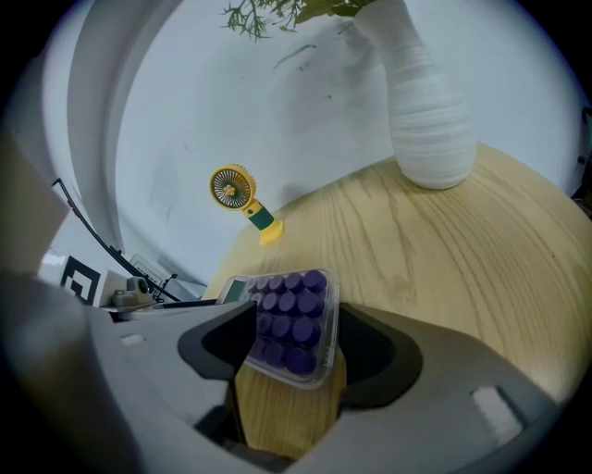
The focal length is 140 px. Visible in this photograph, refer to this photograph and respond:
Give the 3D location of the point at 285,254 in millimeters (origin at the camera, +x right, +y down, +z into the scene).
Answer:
(-18, 29, 198)

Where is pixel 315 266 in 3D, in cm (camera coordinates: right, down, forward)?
(2.0, 3.6, 15.1)

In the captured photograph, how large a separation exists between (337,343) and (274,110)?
1.065ft

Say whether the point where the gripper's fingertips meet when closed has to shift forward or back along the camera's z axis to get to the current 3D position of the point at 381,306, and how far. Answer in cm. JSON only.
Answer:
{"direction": "back", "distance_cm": 2.0}

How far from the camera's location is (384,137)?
7.85 inches

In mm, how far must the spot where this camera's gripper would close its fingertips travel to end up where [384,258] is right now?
89

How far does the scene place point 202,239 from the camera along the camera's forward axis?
47.2 centimetres

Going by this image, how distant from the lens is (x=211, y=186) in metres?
0.198

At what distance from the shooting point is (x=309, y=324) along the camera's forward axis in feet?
0.268

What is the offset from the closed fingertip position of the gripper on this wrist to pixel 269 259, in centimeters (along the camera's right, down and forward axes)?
(-3.7, -1.3, 10.5)

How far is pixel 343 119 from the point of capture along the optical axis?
0.641ft

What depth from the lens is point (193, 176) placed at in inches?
11.94

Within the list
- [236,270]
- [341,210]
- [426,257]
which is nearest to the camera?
[426,257]

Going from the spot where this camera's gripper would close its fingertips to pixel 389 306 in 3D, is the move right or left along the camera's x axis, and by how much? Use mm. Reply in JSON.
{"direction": "right", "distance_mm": 73}

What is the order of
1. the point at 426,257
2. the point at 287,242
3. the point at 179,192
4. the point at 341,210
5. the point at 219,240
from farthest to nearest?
the point at 219,240 → the point at 179,192 → the point at 287,242 → the point at 341,210 → the point at 426,257

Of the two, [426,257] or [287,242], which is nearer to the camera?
[426,257]

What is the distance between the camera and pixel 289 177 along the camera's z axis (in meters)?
0.285

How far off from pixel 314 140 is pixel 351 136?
6.6cm

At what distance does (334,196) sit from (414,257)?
0.165 meters

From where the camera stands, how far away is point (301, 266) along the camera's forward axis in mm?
164

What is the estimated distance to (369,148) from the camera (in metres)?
0.220

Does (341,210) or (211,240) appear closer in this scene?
(341,210)

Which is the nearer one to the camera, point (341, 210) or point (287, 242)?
point (341, 210)

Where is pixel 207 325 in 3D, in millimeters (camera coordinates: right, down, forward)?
(-41, 42, 51)

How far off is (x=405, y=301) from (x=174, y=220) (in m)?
0.657

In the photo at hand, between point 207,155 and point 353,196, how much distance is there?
1.069 ft

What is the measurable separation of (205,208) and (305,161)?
0.321 metres
